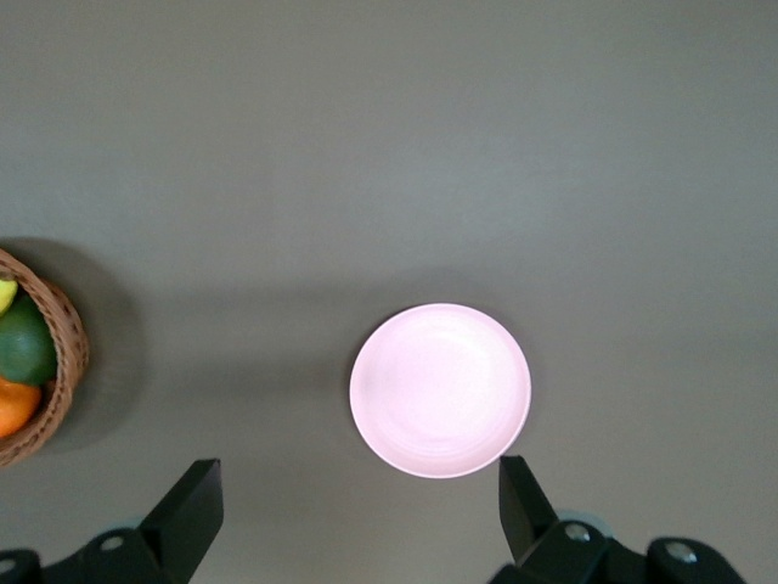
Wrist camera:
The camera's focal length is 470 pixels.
Measured across, the pink plate comes to 197 mm.
Judging by eye, the pink plate is 527 mm from the camera.
